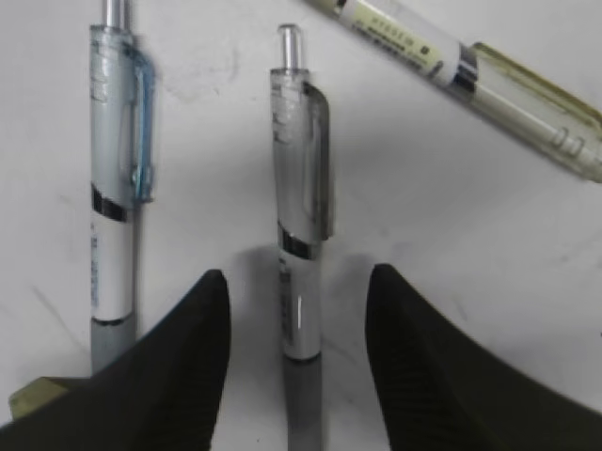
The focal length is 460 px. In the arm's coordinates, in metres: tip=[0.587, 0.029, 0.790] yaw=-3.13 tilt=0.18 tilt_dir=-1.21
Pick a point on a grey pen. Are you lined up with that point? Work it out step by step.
Grey pen: pixel (302, 188)
Going straight down, the gripper lands at: (300, 288)
Error right in the picture ≈ 0.000 m
Error up in the picture ≈ 0.029 m
Picture right, in the arm's axes = (cos(yaw), sin(yaw)) = (cos(-3.13), sin(-3.13)) = (-1.000, -0.012)
Picture up, in the arm's axes = (-sin(yaw), cos(yaw)) = (0.012, -1.000)
Move = error right × picture right + error up × picture up = 0.000 × (-1.000, -0.012) + 0.029 × (0.012, -1.000) = (0.000, -0.029) m
Target = tip + move = (0.587, 0.029) + (0.000, -0.029) = (0.587, 0.000) m
Distance to move = √(0.000² + (-0.029)²) = 0.029 m
Lined up (within 0.02 m)? 0.029 ≥ 0.02, so no
